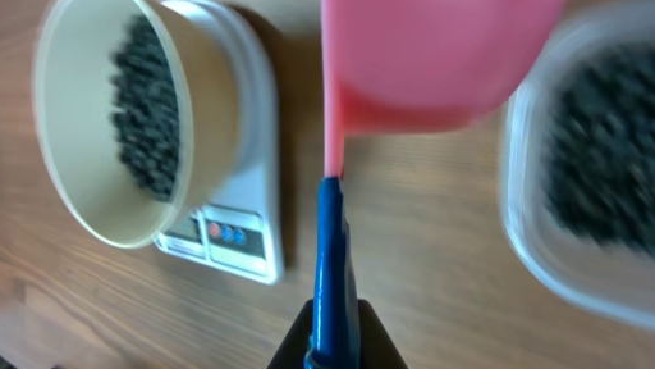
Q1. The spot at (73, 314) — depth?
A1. From the viewpoint of this photo, the spot at (73, 314) is 578mm away.

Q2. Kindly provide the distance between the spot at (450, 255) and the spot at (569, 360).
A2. Measured point to point, the spot at (450, 255) and the spot at (569, 360) are 87mm apart.

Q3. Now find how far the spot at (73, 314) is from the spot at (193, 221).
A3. Between the spot at (193, 221) and the spot at (73, 314), the distance is 345mm.

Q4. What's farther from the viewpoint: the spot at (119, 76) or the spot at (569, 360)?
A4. Between the spot at (119, 76) and the spot at (569, 360), the one lying at greater depth is the spot at (119, 76).

